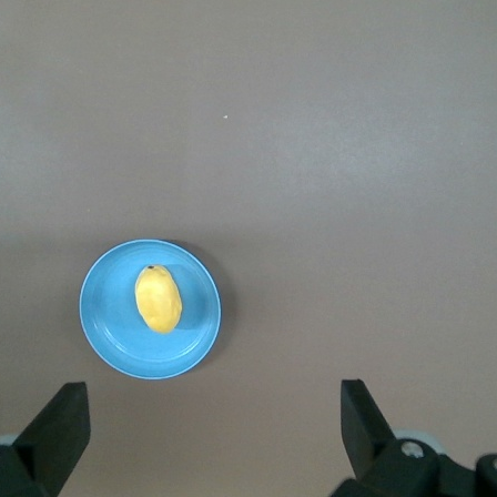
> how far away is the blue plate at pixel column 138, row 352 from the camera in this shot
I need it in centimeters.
61.3
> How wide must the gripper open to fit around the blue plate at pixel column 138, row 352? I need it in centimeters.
19.6
